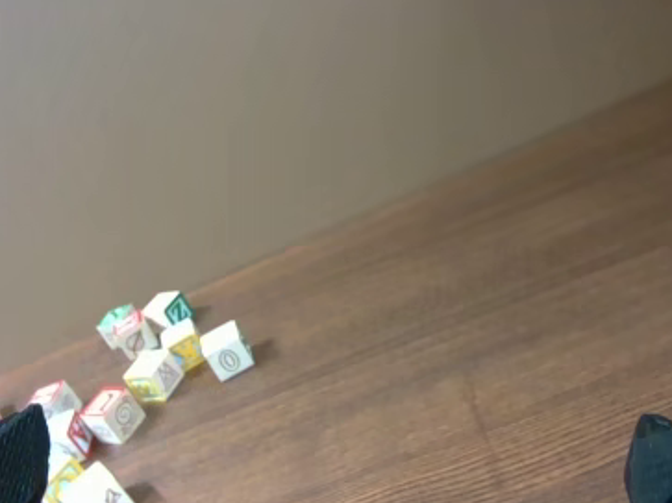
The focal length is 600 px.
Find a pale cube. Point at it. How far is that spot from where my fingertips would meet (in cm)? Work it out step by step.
Where the fingertips would meet: at (337, 442), depth ≈ 9.5 cm
Pale cube: at (112, 415), depth ≈ 44.7 cm
Ahead = object depth - fingertip depth = 44.7 - 9.5 = 35.2 cm
Right of the fingertips ≈ -16.9 cm
Down from the fingertips ≈ 11.0 cm
Straight-line distance = √(ahead² + right² + down²) = √(35.2² + (-16.9)² + 11.0²) = 40.6 cm
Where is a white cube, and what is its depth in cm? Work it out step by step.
Pixel: (223, 344)
Edges: (214, 329), (238, 372)
Apparent span = √((238 - 214)² + (372 - 329)²) = 49 px
True span ≈ 3.9 cm
Depth = focal length · true span / apparent span = 600 · 3.9 / 49 = 47.8 cm
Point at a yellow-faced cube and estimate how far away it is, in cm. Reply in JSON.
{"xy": [182, 337], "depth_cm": 49.6}
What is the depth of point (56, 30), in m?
0.543
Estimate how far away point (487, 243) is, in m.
0.485
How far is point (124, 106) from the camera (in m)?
0.574
